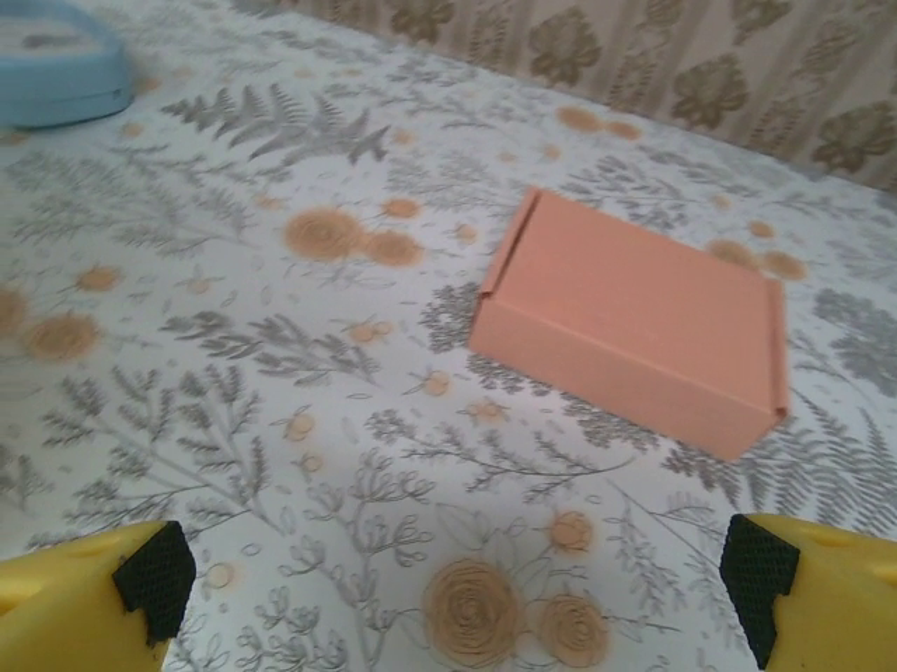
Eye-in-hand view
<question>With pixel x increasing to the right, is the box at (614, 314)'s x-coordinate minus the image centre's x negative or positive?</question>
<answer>positive</answer>
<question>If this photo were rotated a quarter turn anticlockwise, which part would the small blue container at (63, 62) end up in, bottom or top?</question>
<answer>bottom</answer>
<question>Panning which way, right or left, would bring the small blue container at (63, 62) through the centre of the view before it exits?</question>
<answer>left</answer>
